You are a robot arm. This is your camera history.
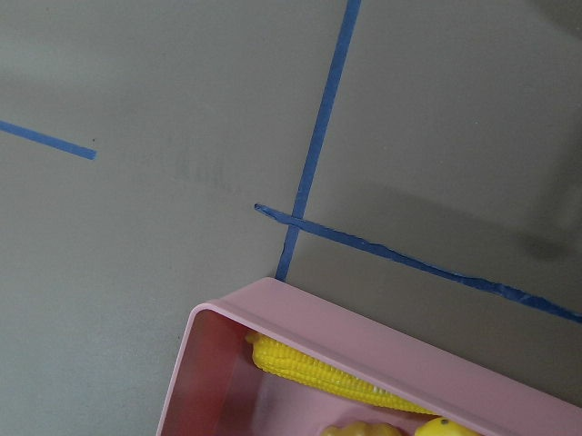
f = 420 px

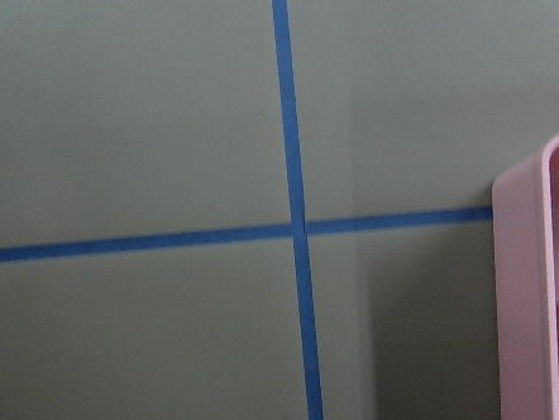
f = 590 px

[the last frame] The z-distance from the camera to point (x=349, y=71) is 0.394 metres.
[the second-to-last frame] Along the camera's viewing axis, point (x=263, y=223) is 0.358 metres out.
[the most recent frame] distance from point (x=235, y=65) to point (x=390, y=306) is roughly 0.190 metres
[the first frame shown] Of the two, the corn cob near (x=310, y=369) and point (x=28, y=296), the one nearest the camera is the corn cob near (x=310, y=369).
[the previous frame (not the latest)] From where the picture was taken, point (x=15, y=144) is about 0.427 metres away.
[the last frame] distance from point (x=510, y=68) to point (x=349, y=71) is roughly 0.106 metres
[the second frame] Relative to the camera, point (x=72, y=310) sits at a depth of 0.393 metres.
